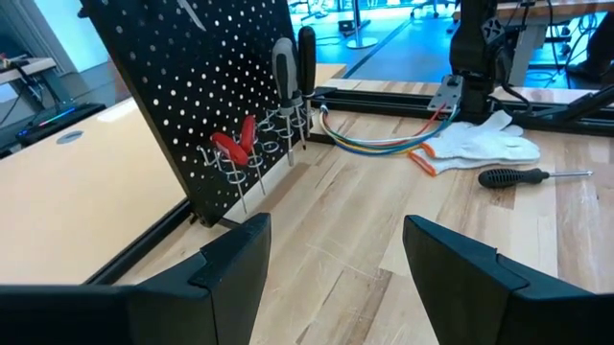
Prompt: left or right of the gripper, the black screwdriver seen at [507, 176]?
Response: Going by the photo, right.

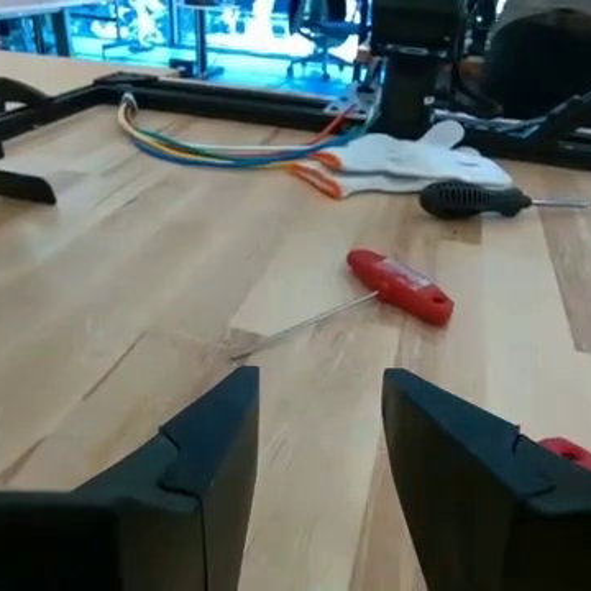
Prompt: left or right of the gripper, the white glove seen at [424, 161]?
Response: Going by the photo, right.

